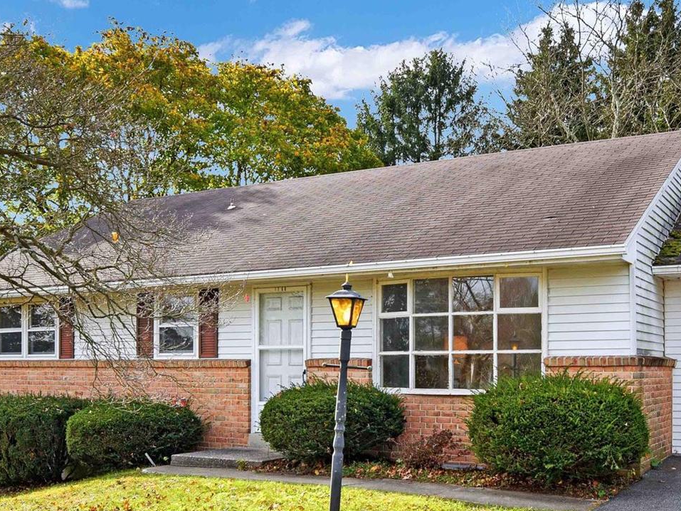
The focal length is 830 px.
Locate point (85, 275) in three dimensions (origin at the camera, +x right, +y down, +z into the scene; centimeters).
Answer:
(-214, 18, 741)

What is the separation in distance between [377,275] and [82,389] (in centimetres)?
613

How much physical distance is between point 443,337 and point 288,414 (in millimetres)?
2317

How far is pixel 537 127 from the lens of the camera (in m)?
25.5

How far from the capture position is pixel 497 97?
27.8m

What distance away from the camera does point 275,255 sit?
518 inches

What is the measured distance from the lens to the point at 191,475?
1117cm

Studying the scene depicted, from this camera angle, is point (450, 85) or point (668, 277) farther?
point (450, 85)

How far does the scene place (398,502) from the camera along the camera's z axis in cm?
860

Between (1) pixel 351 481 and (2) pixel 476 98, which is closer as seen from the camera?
(1) pixel 351 481

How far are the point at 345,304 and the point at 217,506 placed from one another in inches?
117

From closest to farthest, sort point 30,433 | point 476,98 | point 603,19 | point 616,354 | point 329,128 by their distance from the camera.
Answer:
point 616,354 < point 30,433 < point 603,19 < point 329,128 < point 476,98

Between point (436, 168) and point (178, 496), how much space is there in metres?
8.55

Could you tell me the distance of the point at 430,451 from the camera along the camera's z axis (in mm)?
10691

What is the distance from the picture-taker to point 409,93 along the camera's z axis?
36.1 m

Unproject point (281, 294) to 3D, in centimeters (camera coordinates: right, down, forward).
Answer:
(-87, 61, 1297)

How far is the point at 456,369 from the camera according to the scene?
11.2m

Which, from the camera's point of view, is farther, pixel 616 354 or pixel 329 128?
pixel 329 128

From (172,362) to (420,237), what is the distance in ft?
15.2

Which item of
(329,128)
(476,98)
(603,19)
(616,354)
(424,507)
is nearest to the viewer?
(424,507)

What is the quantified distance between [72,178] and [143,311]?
6.68 metres

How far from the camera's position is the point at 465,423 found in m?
10.3

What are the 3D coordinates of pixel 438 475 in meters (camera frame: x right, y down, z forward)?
(1.21, 2.70, 10.09)
